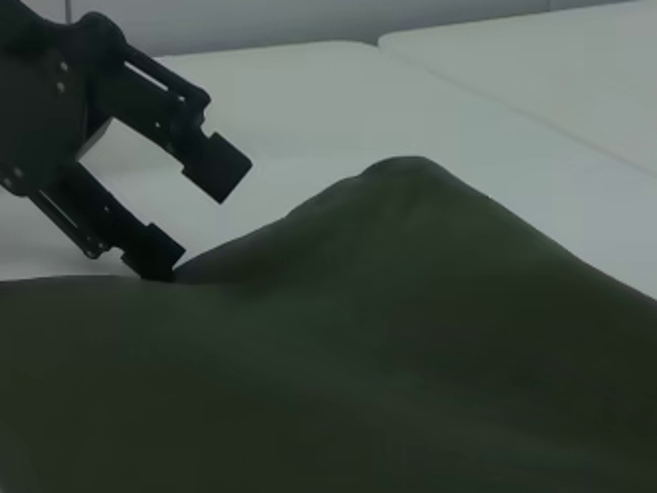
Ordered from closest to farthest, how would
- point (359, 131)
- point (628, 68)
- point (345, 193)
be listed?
point (345, 193), point (359, 131), point (628, 68)

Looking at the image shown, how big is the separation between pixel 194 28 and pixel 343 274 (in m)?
0.40

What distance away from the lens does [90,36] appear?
1.383 ft

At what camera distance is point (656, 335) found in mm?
437

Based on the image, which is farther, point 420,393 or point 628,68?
point 628,68

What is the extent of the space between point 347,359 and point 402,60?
0.42m

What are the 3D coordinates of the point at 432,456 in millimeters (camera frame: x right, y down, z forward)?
(31, 62, 363)

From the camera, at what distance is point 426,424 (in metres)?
0.38

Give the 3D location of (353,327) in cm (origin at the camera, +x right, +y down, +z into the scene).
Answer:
(0.9, 2.9, 43.3)

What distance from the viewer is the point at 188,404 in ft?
1.25

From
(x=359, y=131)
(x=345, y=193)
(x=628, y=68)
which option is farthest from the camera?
(x=628, y=68)

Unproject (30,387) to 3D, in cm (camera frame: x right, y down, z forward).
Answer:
(-9.6, 4.5, 39.0)

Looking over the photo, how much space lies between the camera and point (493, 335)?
43.1 cm

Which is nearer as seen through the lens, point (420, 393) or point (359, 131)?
point (420, 393)

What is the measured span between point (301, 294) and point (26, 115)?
121 mm

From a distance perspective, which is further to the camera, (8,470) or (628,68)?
(628,68)

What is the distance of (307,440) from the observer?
0.37 metres

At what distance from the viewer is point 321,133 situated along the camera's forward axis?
657 millimetres

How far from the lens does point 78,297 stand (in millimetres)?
439

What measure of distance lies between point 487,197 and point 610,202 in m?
0.06

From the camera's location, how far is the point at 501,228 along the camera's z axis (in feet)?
1.72

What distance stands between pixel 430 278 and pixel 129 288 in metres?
0.12

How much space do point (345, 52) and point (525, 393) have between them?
0.45 metres
